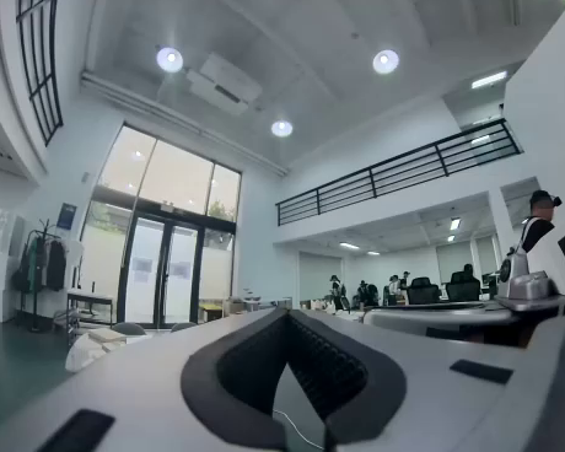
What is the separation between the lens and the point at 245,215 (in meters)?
5.37

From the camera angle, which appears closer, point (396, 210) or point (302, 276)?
point (396, 210)

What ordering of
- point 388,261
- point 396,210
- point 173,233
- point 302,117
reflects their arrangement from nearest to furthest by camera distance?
point 396,210 → point 173,233 → point 302,117 → point 388,261

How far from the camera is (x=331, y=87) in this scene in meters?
4.15

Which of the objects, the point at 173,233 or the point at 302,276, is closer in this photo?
the point at 173,233

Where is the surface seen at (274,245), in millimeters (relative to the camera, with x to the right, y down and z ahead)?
(-258, 616, 5940)

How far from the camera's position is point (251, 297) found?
459.8 centimetres

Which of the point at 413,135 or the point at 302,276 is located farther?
the point at 302,276

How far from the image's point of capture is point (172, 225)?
4.11 meters

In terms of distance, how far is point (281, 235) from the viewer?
5697mm

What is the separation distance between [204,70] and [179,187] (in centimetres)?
286.1

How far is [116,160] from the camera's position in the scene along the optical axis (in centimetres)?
320.8

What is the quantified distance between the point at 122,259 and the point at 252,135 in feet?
16.57

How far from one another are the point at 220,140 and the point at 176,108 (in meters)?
1.46

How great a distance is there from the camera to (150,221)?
374.0cm

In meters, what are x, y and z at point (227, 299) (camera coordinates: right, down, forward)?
(-1.343, 1.807, 4.325)

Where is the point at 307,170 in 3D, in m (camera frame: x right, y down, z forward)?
(0.820, -1.826, 5.836)

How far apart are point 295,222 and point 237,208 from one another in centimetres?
179.5

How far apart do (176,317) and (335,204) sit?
15.711 ft

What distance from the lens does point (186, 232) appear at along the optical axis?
434.4cm

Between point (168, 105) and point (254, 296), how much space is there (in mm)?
5607

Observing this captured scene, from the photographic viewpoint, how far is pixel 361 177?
13.924ft

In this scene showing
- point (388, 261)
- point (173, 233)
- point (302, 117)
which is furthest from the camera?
point (388, 261)
